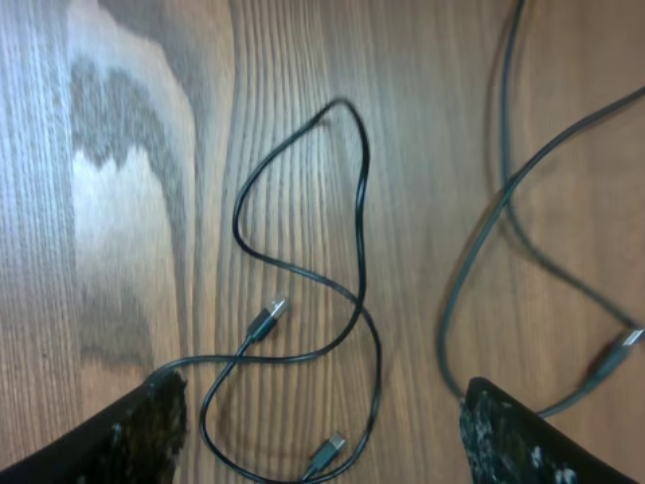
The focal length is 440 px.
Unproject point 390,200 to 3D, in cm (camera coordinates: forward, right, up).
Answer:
(27.4, 4.3, 2.6)

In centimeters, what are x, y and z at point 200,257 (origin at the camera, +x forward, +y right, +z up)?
(26.7, -7.4, -0.9)

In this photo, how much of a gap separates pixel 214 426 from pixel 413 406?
0.12 metres

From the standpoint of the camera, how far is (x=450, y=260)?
0.27m

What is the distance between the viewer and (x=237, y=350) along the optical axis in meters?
0.27

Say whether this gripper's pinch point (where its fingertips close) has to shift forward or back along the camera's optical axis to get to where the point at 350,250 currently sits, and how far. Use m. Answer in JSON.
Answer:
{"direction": "forward", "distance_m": 0.176}

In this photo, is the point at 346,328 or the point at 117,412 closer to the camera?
the point at 117,412

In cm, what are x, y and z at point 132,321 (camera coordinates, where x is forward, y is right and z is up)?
(26.3, -11.4, -4.8)

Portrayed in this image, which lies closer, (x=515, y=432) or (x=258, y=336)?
(x=515, y=432)

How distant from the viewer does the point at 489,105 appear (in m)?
0.28

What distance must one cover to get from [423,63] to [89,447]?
27.8 cm

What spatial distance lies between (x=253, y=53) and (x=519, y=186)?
18.9 centimetres

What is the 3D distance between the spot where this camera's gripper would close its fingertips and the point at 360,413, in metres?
0.19

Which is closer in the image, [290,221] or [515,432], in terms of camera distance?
[515,432]

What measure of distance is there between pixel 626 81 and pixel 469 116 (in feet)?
0.37

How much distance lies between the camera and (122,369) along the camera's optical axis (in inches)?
10.31

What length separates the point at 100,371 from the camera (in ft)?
0.86

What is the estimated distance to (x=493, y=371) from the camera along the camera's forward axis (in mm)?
273

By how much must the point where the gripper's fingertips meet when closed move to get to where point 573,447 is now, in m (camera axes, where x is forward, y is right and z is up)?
(-0.032, 0.037, 0.004)

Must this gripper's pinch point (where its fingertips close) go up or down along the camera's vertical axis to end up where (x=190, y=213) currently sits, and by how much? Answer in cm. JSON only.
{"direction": "up", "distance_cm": 5.2}

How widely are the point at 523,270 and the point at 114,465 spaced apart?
10.43 inches

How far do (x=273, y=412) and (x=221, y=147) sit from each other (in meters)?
0.17

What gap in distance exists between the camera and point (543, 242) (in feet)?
0.91

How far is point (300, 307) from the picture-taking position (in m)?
0.27

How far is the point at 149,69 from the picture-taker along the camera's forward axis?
269mm
